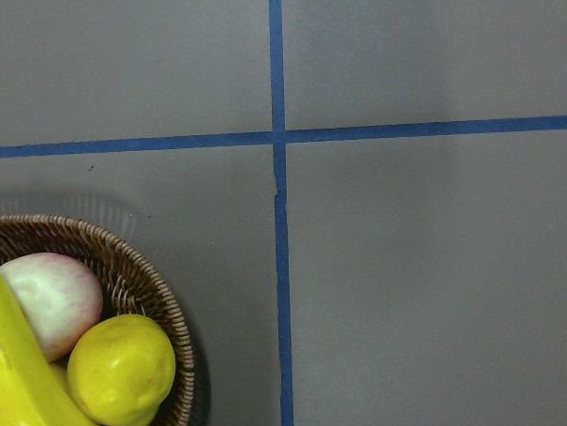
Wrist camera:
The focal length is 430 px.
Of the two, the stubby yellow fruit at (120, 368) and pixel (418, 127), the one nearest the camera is the stubby yellow fruit at (120, 368).
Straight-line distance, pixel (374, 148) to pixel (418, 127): 3.7 cm.
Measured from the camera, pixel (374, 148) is 33.8 cm away.
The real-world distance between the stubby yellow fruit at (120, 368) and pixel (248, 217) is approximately 14.2 cm.
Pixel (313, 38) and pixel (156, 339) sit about 25.4 cm from each other.
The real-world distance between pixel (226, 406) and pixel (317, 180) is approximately 19.7 cm.
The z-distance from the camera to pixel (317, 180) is 34.3 cm.
